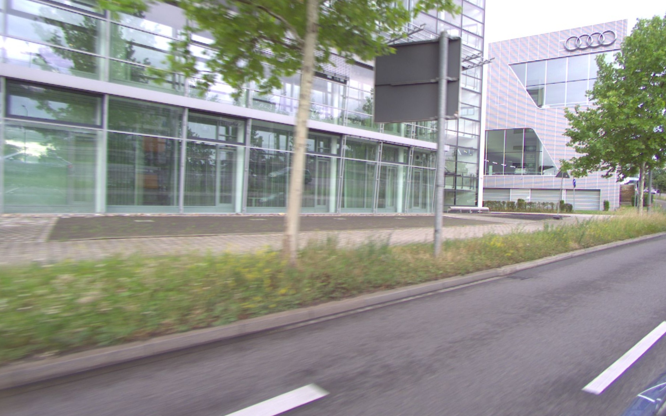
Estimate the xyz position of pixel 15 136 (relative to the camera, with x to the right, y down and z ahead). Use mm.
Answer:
(-9612, -2079, 11860)

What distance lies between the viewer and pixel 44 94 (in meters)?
12.9

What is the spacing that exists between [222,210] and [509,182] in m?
49.2

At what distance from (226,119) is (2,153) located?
7522 mm

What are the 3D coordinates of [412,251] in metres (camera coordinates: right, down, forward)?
(1.76, 0.91, 8.59)

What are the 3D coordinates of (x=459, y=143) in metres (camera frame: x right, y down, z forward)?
(11.02, -5.42, 33.62)

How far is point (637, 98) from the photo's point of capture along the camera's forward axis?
62.2 ft

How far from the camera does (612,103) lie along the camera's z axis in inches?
769

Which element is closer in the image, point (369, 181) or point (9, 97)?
point (9, 97)

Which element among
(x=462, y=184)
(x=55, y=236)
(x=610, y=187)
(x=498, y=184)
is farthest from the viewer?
(x=498, y=184)

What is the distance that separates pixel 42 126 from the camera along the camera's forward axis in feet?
40.6

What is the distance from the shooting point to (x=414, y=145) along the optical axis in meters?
22.8

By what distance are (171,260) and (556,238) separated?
11.0 metres

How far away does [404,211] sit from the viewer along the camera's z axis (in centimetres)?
2305

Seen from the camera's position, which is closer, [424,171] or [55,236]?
[55,236]

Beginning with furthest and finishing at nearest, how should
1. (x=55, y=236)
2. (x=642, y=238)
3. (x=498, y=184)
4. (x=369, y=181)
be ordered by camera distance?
(x=498, y=184) > (x=369, y=181) > (x=642, y=238) > (x=55, y=236)

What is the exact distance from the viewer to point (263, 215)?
16270mm

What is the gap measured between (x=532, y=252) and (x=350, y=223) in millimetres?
6470

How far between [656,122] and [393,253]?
18801 millimetres

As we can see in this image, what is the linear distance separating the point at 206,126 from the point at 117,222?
7372 mm

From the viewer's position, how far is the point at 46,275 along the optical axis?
4.55m

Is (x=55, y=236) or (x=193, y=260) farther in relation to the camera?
(x=55, y=236)

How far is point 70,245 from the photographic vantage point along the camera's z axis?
25.3ft
